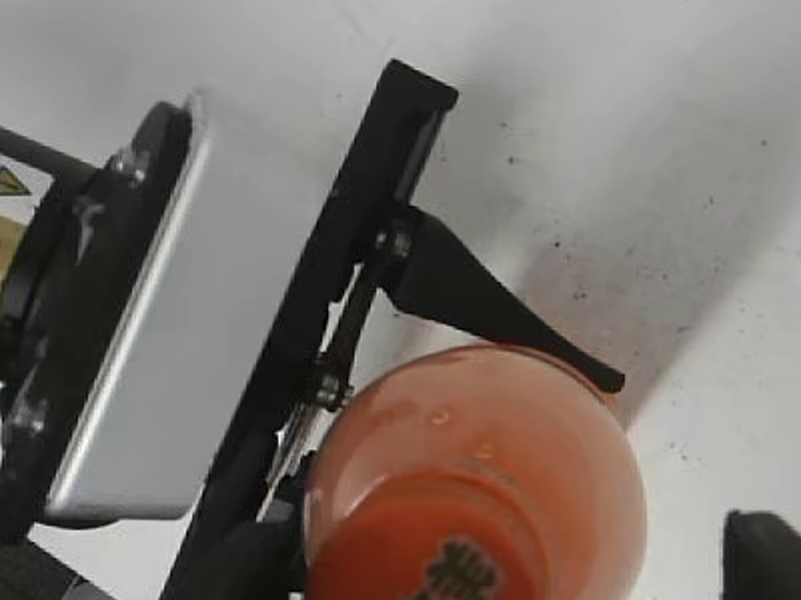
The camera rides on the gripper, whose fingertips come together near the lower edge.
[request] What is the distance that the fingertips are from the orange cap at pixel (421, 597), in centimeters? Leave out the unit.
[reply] 1.5
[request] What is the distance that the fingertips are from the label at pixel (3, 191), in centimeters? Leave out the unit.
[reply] 15.2
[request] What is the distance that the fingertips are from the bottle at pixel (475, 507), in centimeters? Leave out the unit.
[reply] 1.5
